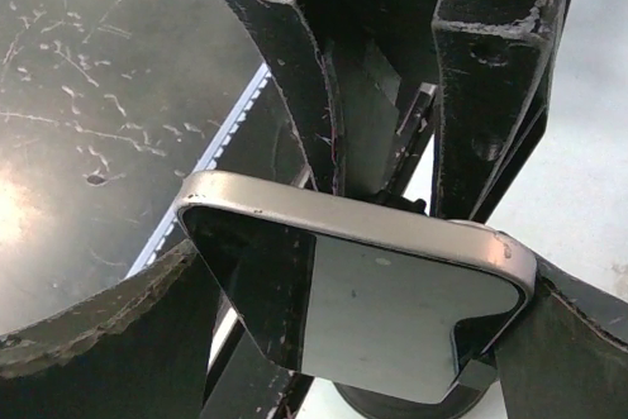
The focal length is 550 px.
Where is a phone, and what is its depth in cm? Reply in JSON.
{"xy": [379, 293], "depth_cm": 11.0}
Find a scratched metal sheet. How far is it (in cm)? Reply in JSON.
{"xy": [24, 103], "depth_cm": 40.6}
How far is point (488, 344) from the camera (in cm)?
12.2
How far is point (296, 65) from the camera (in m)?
0.134
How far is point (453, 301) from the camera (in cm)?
10.7
